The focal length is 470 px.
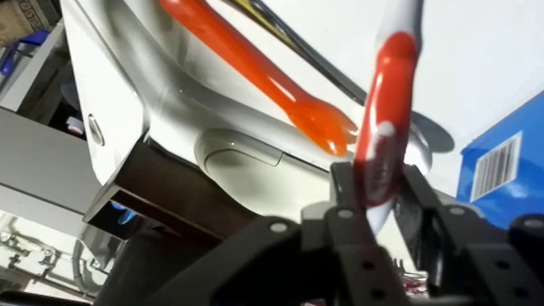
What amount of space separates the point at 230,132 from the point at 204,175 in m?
0.125

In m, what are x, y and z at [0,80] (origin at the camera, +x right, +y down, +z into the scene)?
(-1.252, -0.335, 2.224)

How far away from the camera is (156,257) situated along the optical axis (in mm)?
521

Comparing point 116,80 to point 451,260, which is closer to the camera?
point 451,260

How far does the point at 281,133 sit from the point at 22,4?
200.5 cm

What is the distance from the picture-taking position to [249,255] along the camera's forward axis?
0.108 metres

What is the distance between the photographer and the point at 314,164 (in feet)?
1.285

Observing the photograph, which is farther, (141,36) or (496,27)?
(141,36)

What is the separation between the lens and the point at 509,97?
24.1cm

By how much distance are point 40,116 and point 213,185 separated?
1712 mm

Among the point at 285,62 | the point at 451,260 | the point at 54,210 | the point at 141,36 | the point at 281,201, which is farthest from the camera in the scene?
the point at 54,210

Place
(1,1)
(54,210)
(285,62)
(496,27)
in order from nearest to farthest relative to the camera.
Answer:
(496,27) < (285,62) < (54,210) < (1,1)

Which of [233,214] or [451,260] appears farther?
[233,214]

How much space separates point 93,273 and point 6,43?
3.433 ft

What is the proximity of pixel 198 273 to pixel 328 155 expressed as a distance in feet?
0.894

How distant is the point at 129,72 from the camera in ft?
1.358

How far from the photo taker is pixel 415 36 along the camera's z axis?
13.5 cm

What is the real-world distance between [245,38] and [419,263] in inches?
7.28

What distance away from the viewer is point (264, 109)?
0.342 metres

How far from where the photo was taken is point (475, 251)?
100 millimetres

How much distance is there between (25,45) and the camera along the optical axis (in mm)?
2194

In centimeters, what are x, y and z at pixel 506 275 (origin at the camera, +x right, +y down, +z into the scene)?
(4.7, 2.5, 9.3)

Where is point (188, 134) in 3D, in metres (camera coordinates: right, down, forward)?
(-0.074, -0.017, 0.424)
